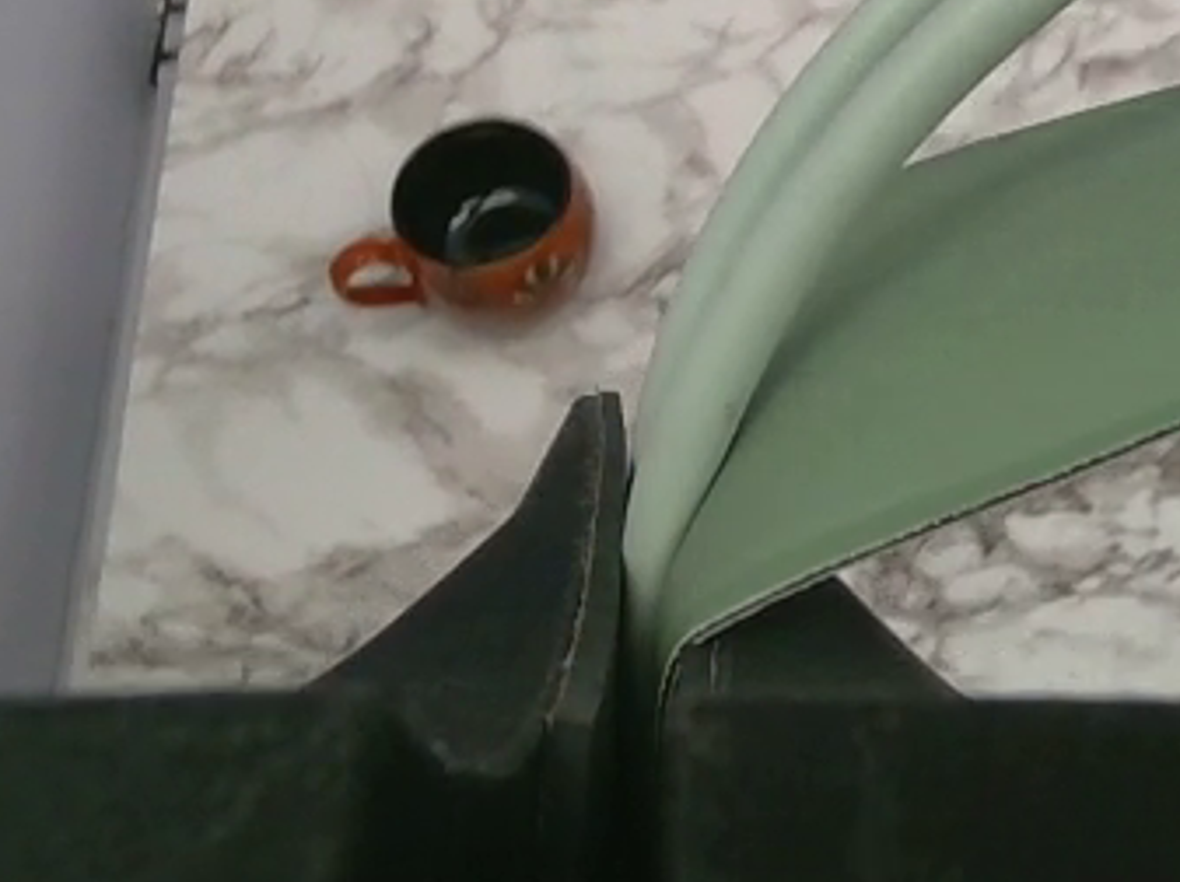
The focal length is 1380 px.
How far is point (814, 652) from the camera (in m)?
0.085
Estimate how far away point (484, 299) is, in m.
0.545
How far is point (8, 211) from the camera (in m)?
0.570
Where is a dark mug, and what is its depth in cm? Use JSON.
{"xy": [495, 222], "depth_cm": 58.1}
